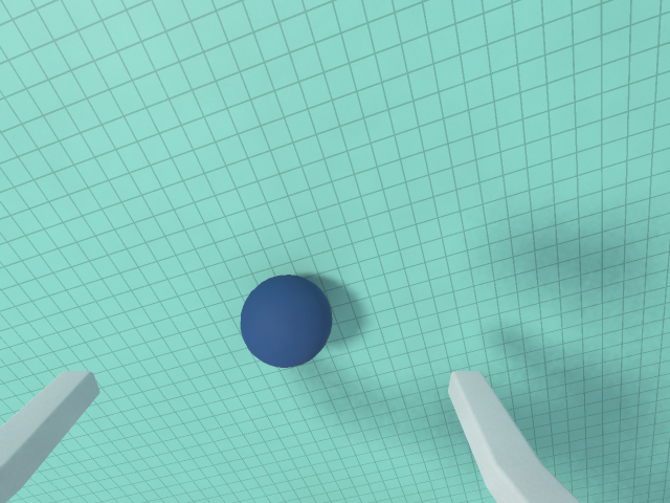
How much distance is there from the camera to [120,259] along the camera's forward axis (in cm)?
15.6

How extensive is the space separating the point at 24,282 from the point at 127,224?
64 millimetres

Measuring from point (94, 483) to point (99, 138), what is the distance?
228 millimetres

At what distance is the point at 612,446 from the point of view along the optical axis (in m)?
0.209

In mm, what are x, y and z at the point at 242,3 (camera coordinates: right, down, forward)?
(-33, -87, 117)

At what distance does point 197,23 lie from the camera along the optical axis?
119mm

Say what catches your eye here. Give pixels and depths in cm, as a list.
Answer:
- ball (286,321): 12.7 cm

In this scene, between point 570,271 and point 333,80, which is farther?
point 570,271

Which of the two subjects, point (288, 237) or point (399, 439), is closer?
point (288, 237)

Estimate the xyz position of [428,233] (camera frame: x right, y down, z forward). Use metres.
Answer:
(0.043, -0.008, 0.151)

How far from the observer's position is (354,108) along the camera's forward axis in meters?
0.130

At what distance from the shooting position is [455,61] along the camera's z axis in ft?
0.407

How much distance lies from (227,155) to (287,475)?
0.205 metres

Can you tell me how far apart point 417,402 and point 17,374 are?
225mm

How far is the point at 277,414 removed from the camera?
0.197 metres

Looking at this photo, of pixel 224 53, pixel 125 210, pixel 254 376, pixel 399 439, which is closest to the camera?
pixel 224 53

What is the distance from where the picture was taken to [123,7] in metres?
0.117

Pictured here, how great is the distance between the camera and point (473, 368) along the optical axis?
18.3cm
